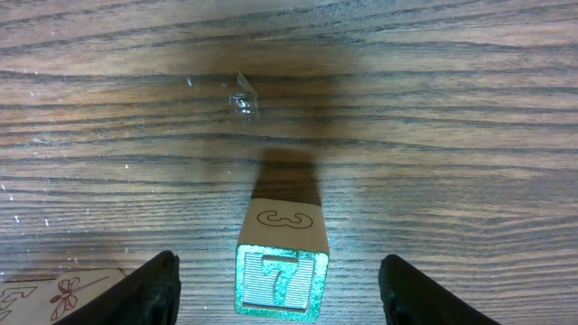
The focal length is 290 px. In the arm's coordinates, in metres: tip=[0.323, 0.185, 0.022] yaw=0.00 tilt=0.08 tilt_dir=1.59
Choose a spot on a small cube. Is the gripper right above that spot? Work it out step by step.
Small cube: pixel (282, 245)
Spot straight below the gripper: (285, 268)
Gap right in the picture ≈ -0.001 m
Gap up in the picture ≈ 0.009 m
Picture right, in the arm's axes = (cos(yaw), sin(yaw)) = (cos(0.00), sin(0.00)) = (1.000, 0.000)
Picture up, in the arm's axes = (-sin(yaw), cos(yaw)) = (0.000, 1.000)
Move = gap right × picture right + gap up × picture up = -0.001 × (1.000, 0.000) + 0.009 × (0.000, 1.000) = (-0.001, 0.009) m
New position = tip + move = (0.323, 0.185) + (-0.001, 0.009) = (0.322, 0.194) m
Length of the move = √((-0.001)² + 0.009²) = 0.009 m
Lined up (within 0.02 m)? 0.009 < 0.02, so yes
